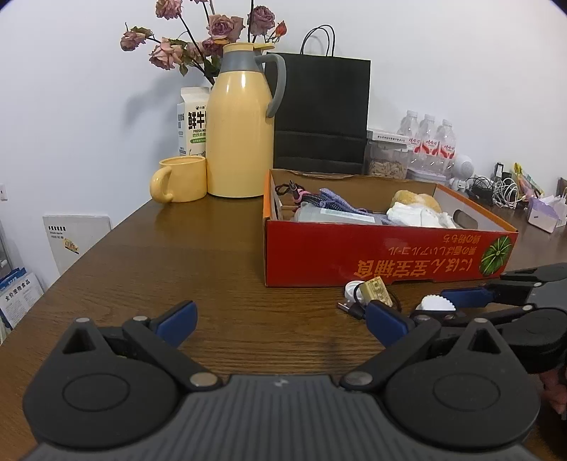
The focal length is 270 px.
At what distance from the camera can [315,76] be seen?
53.7 centimetres

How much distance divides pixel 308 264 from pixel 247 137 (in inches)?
12.35

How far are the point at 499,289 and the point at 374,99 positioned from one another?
25.39 inches

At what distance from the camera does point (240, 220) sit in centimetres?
40.7

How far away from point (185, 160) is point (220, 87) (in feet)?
0.566

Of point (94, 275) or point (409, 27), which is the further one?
point (409, 27)

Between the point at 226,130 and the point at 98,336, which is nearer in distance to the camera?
the point at 98,336

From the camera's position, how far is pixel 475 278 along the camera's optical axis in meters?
0.267

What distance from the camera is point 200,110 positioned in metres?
0.512

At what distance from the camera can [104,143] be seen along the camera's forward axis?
0.696m

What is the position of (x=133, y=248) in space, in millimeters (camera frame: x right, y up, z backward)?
(-197, -15, -312)

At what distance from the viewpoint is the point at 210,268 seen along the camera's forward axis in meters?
0.283

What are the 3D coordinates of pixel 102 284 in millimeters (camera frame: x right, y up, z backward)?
(-196, -52, -237)

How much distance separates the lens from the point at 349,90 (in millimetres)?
539

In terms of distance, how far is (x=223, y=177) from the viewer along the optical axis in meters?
0.487

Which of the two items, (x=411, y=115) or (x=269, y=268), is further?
(x=411, y=115)

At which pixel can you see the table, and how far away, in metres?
(213, 270), 0.279 metres

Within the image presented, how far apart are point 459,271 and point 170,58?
61.4cm
